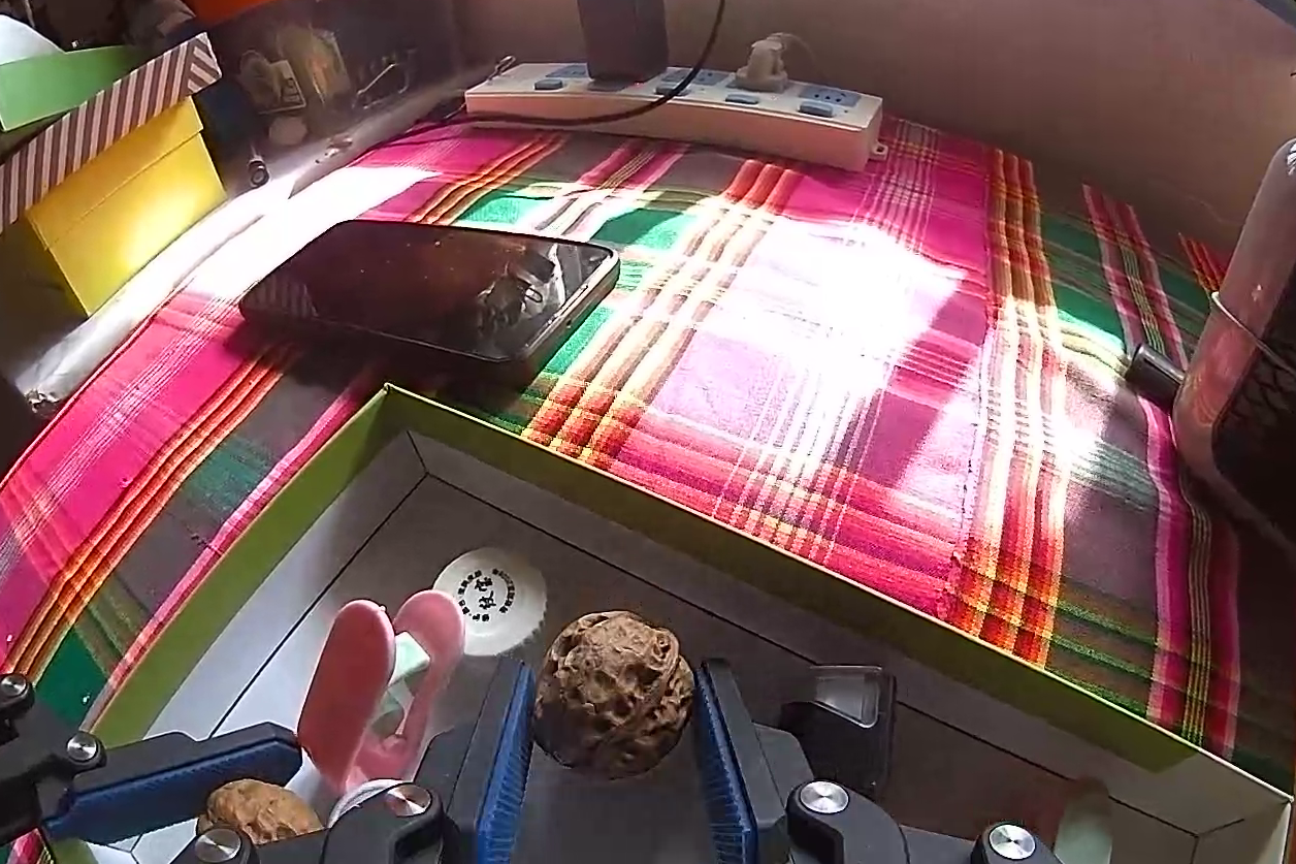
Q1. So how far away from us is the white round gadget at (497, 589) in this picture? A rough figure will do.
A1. Roughly 13 cm from the viewpoint.

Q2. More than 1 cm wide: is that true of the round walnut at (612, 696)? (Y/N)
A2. Y

